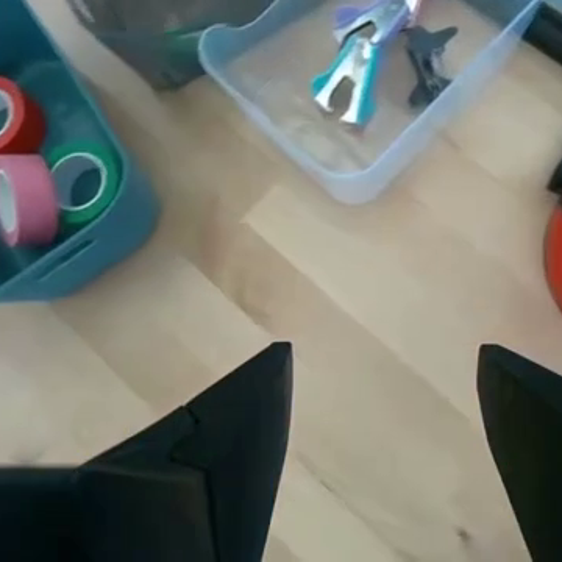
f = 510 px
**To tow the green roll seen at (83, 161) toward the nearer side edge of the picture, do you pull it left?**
yes

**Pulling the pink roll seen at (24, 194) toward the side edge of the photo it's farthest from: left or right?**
right

